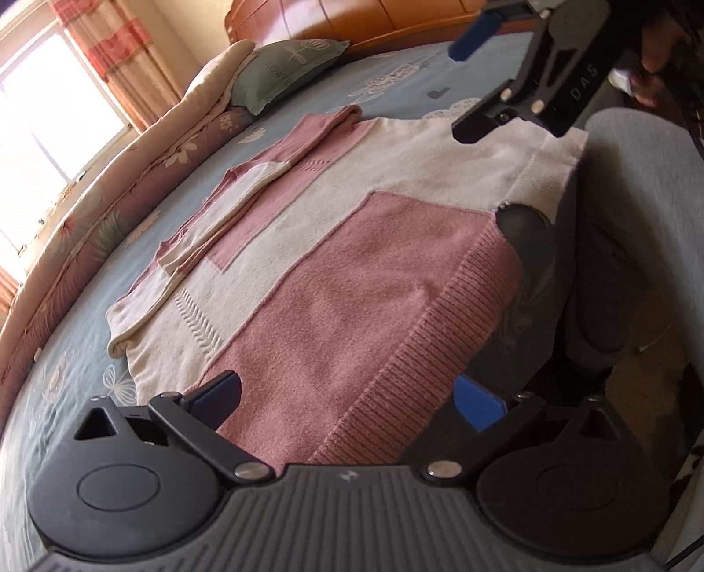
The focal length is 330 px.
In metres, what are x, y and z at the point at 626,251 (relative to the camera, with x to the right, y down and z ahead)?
(0.270, -0.045, 0.231)

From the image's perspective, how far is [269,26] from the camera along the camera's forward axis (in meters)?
1.063

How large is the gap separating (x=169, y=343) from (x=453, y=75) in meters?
0.558

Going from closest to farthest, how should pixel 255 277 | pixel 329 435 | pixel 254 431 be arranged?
pixel 329 435, pixel 254 431, pixel 255 277

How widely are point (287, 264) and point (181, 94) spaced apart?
2.495 m

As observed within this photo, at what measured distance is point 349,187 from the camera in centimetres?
31.4

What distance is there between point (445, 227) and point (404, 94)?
366 millimetres

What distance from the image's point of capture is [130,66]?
1.538 meters

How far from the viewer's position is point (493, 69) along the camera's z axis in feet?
1.263

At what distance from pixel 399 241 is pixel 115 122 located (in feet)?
8.972

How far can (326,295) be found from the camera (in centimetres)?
22.7

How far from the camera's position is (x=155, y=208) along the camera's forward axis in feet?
2.858

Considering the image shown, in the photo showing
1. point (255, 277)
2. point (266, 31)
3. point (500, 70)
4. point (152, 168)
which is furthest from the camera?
point (266, 31)

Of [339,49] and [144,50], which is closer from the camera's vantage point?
[339,49]

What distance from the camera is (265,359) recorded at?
0.218 meters

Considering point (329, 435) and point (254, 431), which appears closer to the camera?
point (329, 435)

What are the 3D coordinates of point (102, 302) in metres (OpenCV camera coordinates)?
(-0.501, 0.012, 0.533)

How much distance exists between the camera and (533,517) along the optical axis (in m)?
0.040

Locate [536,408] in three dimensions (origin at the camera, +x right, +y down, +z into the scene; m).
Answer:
(0.055, 0.032, 0.080)

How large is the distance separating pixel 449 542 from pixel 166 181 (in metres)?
1.089

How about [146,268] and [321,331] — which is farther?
[146,268]

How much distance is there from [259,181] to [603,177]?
402 mm

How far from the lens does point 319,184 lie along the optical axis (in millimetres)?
346
